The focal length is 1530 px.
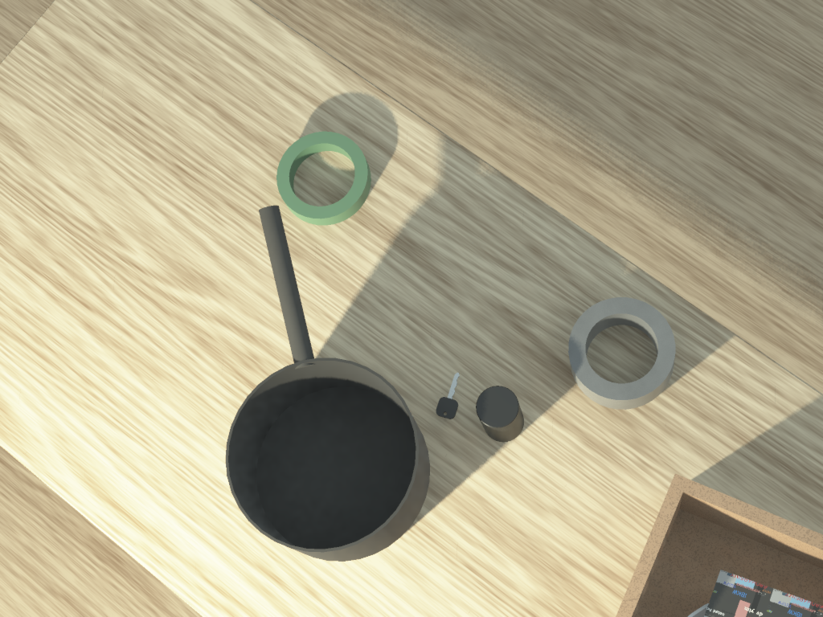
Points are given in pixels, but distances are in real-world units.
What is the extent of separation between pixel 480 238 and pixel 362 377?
0.22m

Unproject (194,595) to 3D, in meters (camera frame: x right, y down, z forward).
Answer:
(-0.233, 0.310, 1.650)

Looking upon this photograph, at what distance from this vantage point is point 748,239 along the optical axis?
250.8 centimetres

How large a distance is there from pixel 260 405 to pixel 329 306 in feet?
0.52

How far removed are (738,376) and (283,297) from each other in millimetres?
491

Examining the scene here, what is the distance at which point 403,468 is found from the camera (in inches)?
65.03

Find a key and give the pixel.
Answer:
[448,402]

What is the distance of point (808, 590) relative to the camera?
5.124 ft

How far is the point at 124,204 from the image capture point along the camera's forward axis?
1785 mm

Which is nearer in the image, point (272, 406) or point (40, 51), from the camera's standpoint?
point (272, 406)

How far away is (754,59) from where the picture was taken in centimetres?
258.9

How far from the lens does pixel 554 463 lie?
1.64 metres

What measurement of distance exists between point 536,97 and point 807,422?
1.14 meters

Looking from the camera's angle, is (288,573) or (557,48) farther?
(557,48)

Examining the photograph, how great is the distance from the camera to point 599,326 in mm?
1643

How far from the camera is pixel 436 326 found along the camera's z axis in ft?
5.56

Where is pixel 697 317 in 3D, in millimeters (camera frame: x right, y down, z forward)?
(309, 10, 1656)

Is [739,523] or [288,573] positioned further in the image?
[288,573]
